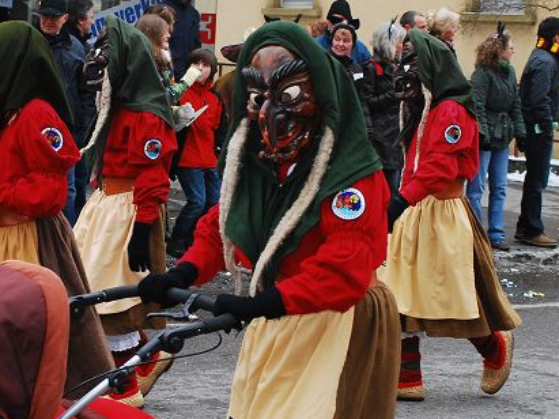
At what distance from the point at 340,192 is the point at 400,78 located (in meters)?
4.12

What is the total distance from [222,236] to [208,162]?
7.52 m

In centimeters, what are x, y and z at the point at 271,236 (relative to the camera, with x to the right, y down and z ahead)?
(-3, 8, 506)

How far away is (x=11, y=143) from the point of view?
23.8ft

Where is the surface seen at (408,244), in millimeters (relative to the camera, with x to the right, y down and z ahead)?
(688, 185, 8770)

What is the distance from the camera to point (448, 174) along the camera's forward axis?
8.52m

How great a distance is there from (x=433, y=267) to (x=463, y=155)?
62cm

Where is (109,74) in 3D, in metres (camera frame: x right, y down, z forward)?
(-0.83, -0.66, 7.95)

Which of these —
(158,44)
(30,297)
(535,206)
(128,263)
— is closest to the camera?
(30,297)

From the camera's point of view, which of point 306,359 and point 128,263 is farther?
point 128,263

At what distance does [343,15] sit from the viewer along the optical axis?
1344 centimetres

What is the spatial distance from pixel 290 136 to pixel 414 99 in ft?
13.2

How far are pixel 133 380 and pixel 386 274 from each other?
63.8 inches

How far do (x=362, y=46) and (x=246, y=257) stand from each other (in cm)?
934

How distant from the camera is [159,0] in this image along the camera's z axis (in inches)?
666

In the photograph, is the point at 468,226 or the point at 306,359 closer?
the point at 306,359

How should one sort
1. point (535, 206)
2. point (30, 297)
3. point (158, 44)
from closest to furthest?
point (30, 297) → point (158, 44) → point (535, 206)

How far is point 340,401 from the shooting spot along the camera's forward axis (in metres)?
4.96

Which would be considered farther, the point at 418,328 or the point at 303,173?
the point at 418,328

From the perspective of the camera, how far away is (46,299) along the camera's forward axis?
14.4 feet

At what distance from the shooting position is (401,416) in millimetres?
8339

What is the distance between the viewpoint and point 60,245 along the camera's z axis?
7432mm

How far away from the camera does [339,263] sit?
16.0 ft
